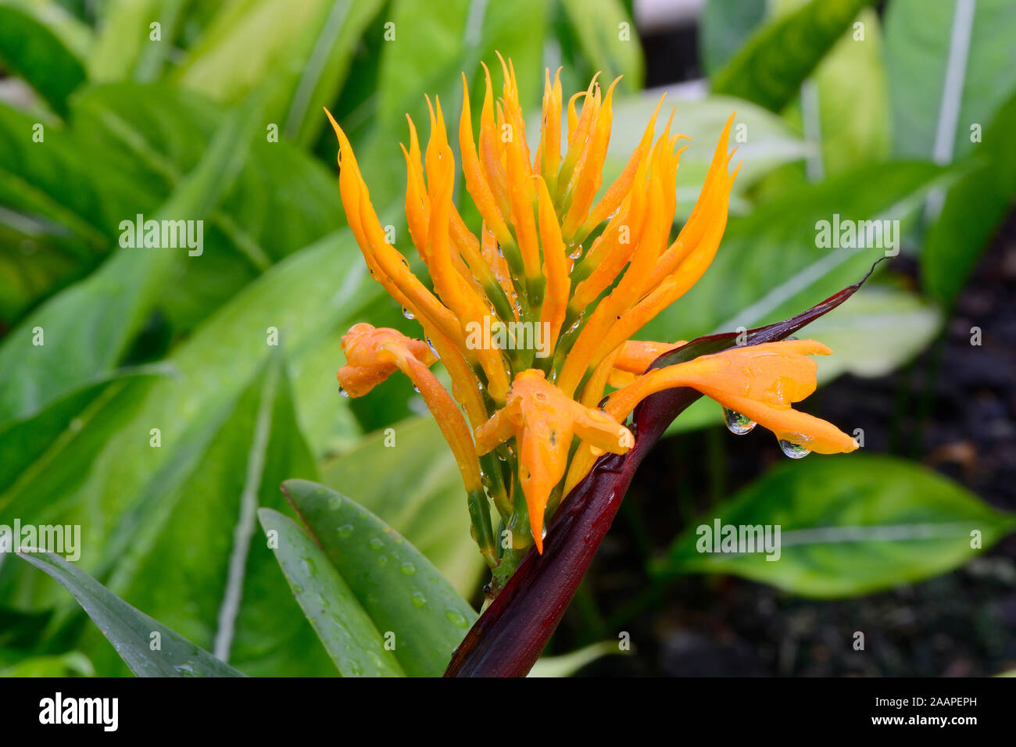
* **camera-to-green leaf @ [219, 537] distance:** 39.4 cm.
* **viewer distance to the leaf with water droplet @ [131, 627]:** 27.2 cm.
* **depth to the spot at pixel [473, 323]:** 24.8 cm.
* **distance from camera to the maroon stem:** 25.1 cm.
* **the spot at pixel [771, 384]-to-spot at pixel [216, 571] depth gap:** 15.2 cm.
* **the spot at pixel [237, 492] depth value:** 39.2 cm.
